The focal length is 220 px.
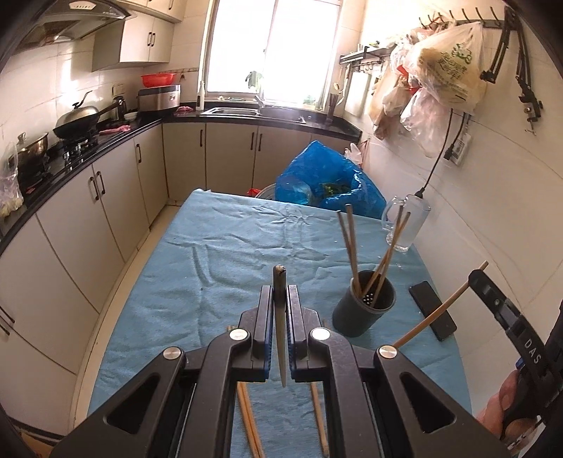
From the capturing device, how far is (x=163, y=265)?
0.39 m

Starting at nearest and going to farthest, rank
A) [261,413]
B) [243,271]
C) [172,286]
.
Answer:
[261,413]
[172,286]
[243,271]

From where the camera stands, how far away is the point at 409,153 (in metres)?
0.78

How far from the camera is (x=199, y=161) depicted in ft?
4.84

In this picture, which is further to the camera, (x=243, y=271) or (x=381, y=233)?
(x=381, y=233)

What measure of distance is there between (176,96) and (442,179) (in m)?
1.67

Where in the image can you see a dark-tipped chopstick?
(279, 317)

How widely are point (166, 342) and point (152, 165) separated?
1405 mm

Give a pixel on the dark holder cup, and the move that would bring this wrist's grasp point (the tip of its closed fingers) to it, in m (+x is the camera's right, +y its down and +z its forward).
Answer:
[364, 308], offset (0.124, 0.071, 0.155)

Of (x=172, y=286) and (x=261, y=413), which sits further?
(x=172, y=286)

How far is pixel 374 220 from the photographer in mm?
659

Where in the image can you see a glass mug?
(415, 221)

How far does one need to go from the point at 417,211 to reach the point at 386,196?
0.55 metres

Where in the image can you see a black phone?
[431,310]

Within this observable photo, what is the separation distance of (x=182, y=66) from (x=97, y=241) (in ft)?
5.44

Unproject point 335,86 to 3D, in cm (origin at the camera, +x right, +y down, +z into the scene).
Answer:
(46.7, -125.6, 145.7)

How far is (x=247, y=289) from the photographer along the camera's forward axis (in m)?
0.39

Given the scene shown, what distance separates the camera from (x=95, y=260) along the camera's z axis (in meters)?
0.80

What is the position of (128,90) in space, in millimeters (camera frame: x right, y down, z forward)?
(-1309, -1258, 1206)

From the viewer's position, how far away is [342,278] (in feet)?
1.48

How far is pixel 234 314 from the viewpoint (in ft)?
1.14
